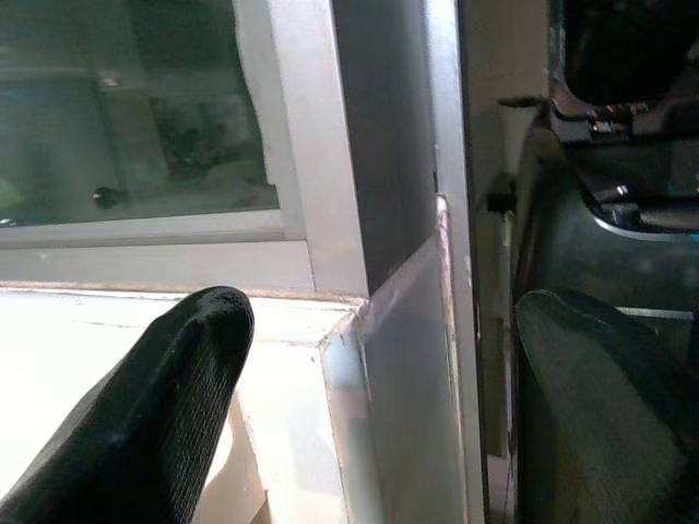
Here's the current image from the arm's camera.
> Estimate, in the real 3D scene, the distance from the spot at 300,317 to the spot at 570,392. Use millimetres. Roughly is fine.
155 mm
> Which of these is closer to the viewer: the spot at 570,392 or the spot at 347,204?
the spot at 570,392
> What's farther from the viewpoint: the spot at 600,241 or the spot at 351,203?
the spot at 600,241
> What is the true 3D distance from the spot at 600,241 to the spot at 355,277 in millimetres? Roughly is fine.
237 mm
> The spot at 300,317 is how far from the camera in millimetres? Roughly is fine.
222 mm
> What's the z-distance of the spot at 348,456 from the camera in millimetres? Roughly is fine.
214 mm
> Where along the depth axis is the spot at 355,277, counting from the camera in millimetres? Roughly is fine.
218 mm
